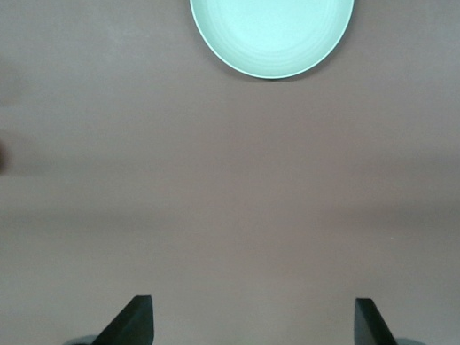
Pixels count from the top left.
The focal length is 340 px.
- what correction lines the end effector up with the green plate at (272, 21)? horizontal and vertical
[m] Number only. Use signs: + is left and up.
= [-0.004, 0.249]
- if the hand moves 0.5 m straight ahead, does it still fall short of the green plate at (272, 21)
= No
